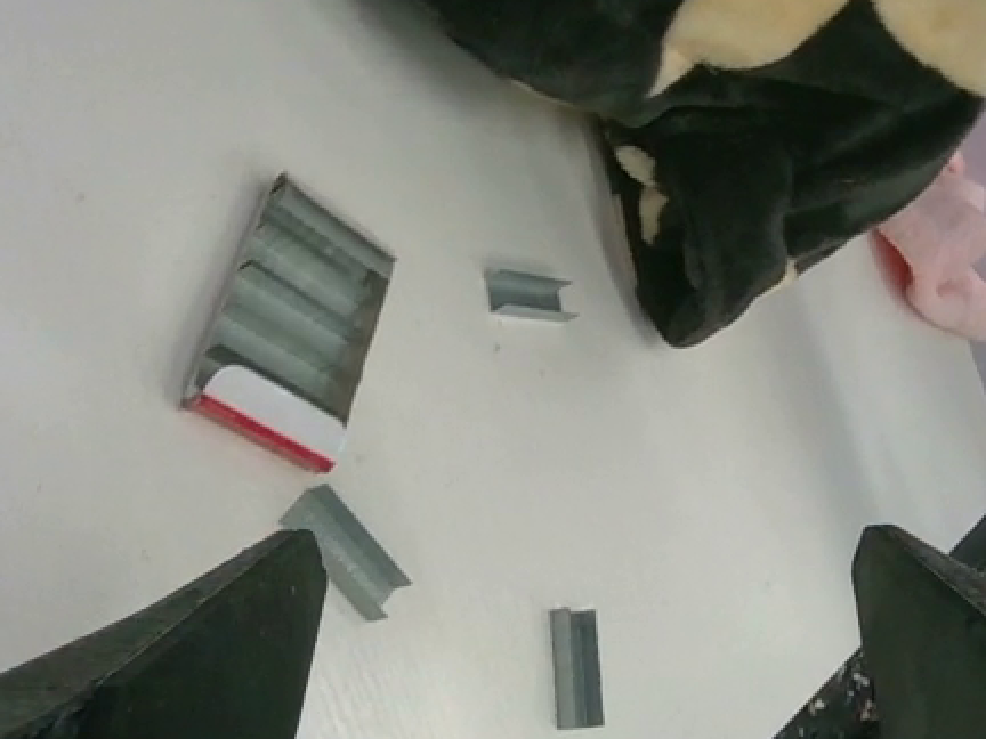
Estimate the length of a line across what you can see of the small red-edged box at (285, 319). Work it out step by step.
True span ≈ 4.0 cm
Opposite edges: (223, 294), (367, 352)
Span in pixels = sqrt((367 - 223)^2 + (352 - 294)^2) = 155 px
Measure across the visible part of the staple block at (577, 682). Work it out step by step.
True span ≈ 3.5 cm
Opposite edges: (572, 610), (581, 726)
Span in pixels = sqrt((581 - 572)^2 + (726 - 610)^2) = 116 px
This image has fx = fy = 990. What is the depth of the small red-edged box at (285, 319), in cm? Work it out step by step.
Distance from the camera = focal length * true span / span in pixels = 990 * 4.0 / 155 = 25.5 cm
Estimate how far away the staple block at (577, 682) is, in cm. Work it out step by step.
Distance from the camera = focal length * true span / span in pixels = 990 * 3.5 / 116 = 29.9 cm
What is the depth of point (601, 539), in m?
0.334
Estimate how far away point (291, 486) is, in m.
0.247
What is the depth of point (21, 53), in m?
0.222
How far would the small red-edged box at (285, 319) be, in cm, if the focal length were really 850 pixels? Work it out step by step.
Distance from the camera = focal length * true span / span in pixels = 850 * 4.0 / 155 = 21.9 cm
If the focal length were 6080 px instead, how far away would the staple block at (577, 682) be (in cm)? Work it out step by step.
Distance from the camera = focal length * true span / span in pixels = 6080 * 3.5 / 116 = 183.4 cm
